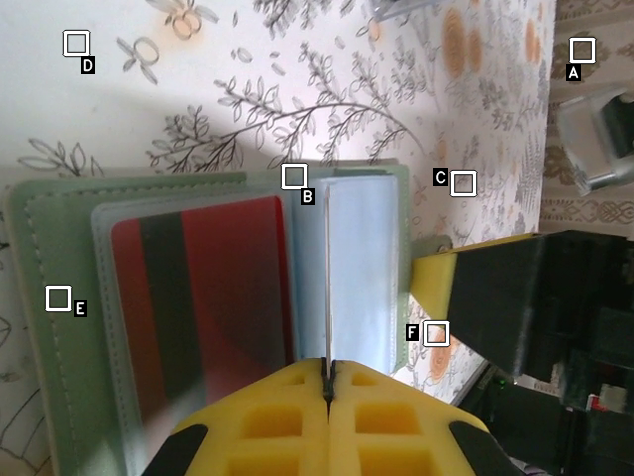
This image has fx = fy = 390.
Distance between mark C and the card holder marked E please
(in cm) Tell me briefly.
Somewhere around 25.3 centimeters.
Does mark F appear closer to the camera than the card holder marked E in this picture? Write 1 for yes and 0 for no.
0
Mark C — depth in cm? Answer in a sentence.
I'd estimate 27.2 centimeters.
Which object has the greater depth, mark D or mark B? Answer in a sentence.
Mark B sits farther back.
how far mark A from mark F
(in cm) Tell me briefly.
approx 51.0 centimeters
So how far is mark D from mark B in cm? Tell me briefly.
Roughly 7.1 centimeters in a straight line.
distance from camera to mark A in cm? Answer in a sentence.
Mark A sits about 52.9 centimeters away.
